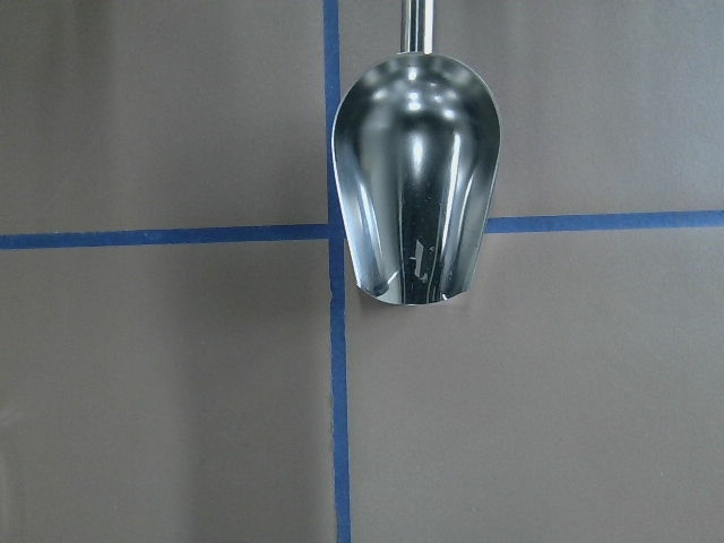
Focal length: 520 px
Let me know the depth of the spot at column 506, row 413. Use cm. 33.7cm
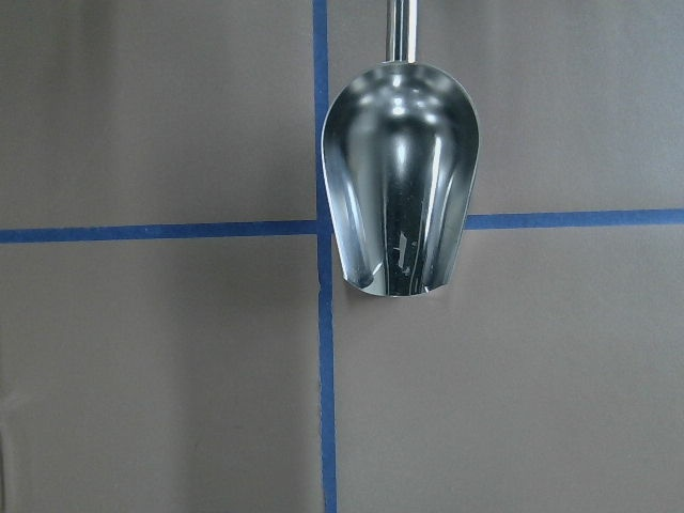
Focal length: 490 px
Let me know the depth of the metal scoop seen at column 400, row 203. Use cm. 31.5cm
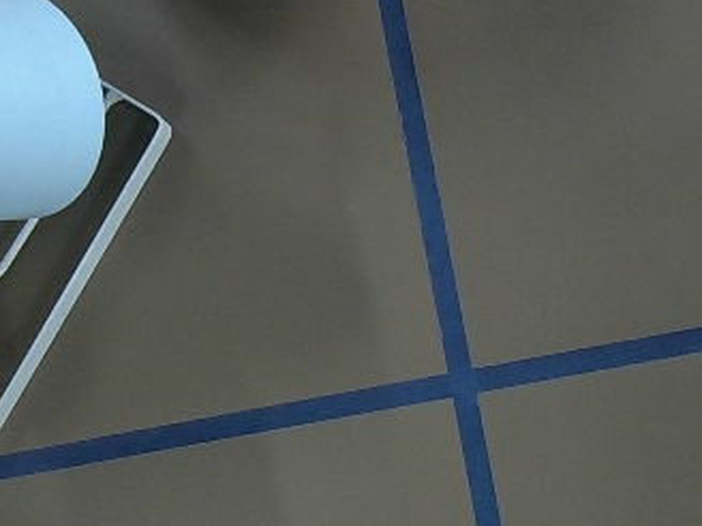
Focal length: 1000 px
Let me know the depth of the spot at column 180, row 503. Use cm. 40.3cm
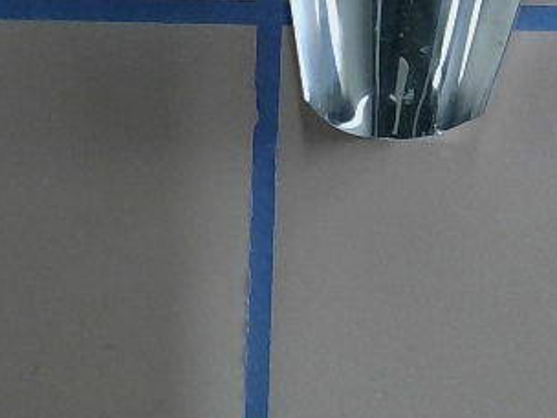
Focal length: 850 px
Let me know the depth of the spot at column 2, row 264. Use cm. 35.1cm
